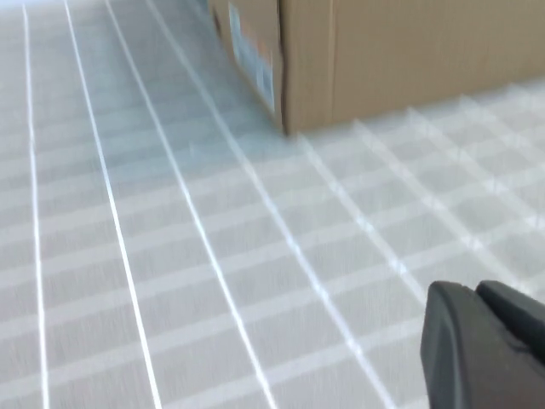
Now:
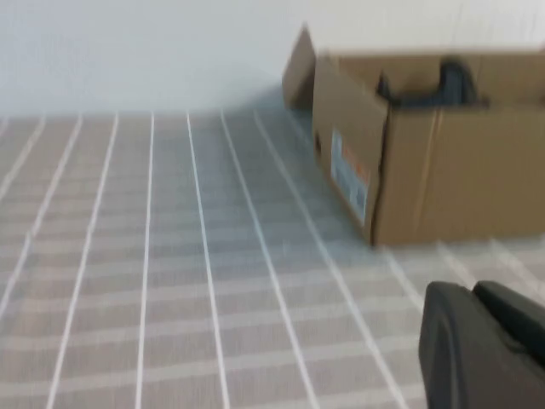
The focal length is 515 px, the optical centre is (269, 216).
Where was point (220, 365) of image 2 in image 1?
[132, 292]
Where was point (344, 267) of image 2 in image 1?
[258, 162]
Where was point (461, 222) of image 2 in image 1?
[376, 96]
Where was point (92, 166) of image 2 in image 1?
out of view
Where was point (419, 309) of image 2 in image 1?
[339, 197]
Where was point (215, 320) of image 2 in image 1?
[121, 244]
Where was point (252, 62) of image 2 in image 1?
out of view
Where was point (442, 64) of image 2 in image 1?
out of view
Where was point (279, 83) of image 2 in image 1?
out of view
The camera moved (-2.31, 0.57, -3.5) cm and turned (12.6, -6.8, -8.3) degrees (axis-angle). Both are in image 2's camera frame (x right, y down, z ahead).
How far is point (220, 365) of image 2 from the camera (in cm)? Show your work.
Match in image 1: (132, 292)
Lens distortion: small
Corrected for the turn = (132, 292) rotated by (-12.6, 6.8, 8.3) degrees = (172, 392)
Disparity in x = 172 - 220 = -48 px
Pixels from centre = 172 - 269 = -97 px
Depth = (focal length * move right - pixels from centre * move ahead) / disparity = (515 * (-2.31) - (-97) * (-3.5)) / (-48) = (-1189.65 - 339.5) / (-48) = -1529.15 / (-48) = 31.9 cm
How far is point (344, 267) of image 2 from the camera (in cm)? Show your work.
Match in image 1: (258, 162)
Lens distortion: small
Corrected for the turn = (258, 162) rotated by (-12.6, 6.8, 8.3) degrees = (319, 279)
Disparity in x = 319 - 344 = -25 px
Pixels from centre = 319 - 269 = 50 px
Depth = (focal length * move right - pixels from centre * move ahead) / disparity = (515 * (-2.31) - 50 * (-3.5)) / (-25) = (-1189.65 - (-175)) / (-25) = -1014.65 / (-25) = 40.6 cm
